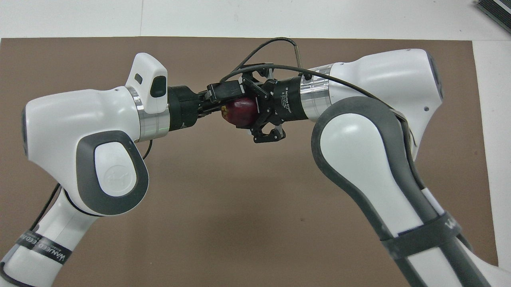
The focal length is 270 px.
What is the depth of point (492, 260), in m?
0.84
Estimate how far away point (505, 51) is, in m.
0.93
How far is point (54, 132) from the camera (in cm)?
33.3
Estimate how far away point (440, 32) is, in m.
0.94
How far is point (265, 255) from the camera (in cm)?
83.0
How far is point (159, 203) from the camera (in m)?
0.85
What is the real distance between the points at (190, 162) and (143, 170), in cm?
48.6
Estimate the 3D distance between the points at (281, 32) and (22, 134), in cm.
80.5
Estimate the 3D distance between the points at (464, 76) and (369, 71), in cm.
80.6
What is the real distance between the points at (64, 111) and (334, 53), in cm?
82.2
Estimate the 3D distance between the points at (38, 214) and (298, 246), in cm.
80.2
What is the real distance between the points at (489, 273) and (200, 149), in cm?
74.5
